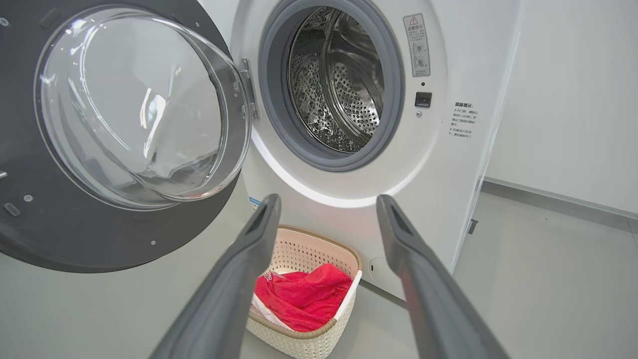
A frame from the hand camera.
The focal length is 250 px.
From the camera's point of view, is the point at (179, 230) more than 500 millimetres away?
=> No.
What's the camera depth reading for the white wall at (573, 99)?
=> ~594 millimetres.
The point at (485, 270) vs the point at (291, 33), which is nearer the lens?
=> The point at (291, 33).
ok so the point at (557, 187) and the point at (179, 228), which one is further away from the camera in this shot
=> The point at (557, 187).
